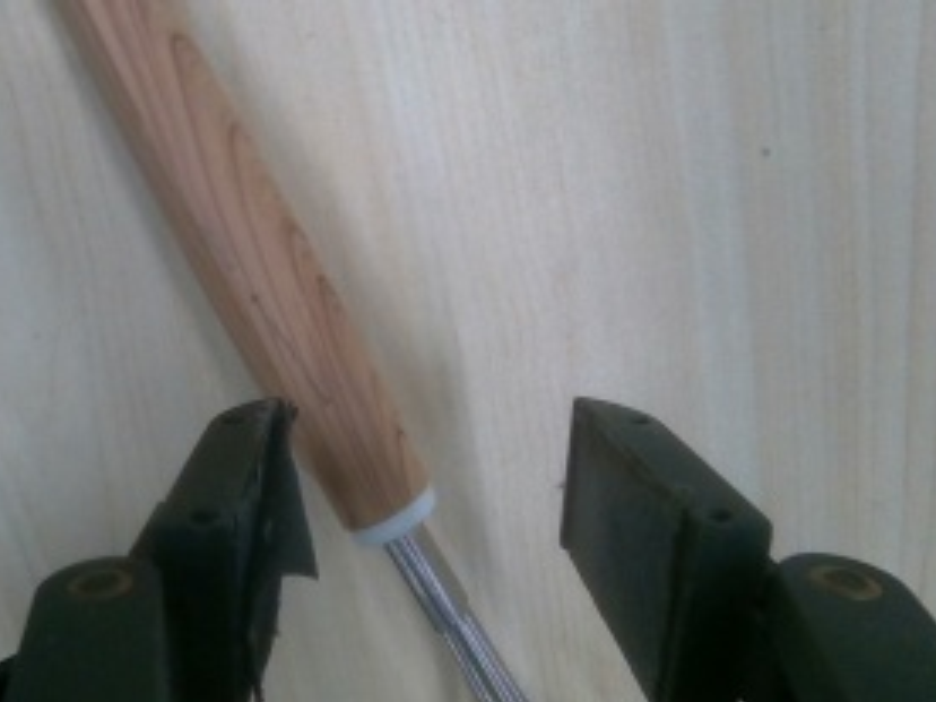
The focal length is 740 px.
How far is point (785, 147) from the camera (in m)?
0.14
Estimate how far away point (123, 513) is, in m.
0.15
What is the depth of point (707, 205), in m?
0.14
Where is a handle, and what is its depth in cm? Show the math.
Position in the image: (225, 208)
Edges: (204, 283), (299, 230)
Size in pixels = √((299 - 204)² + (283 - 230)²) = 109 px
True size ≈ 1.9 cm
Depth = focal length · true size / size in pixels = 740 · 1.9 / 109 = 12.9 cm
